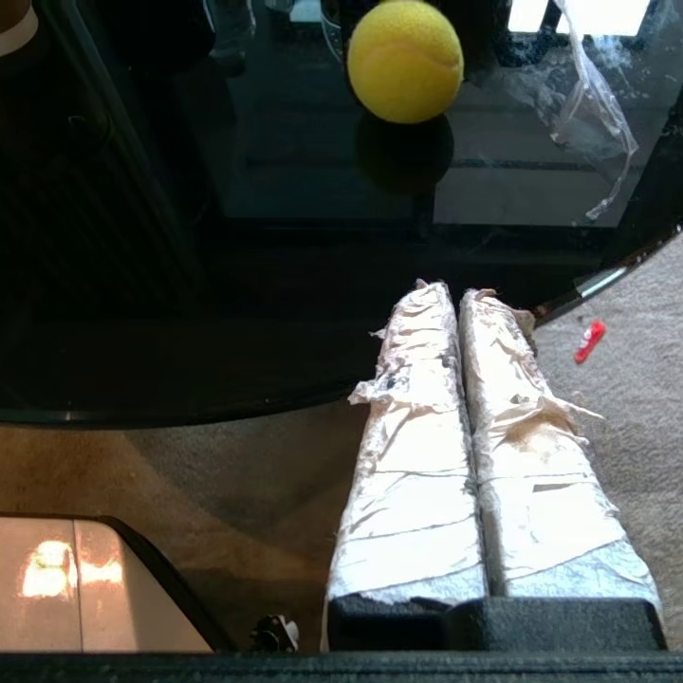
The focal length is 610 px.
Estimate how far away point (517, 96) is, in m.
0.38
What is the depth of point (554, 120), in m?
0.37
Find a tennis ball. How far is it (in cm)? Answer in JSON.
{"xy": [406, 62], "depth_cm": 32.1}
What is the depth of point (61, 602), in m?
0.42
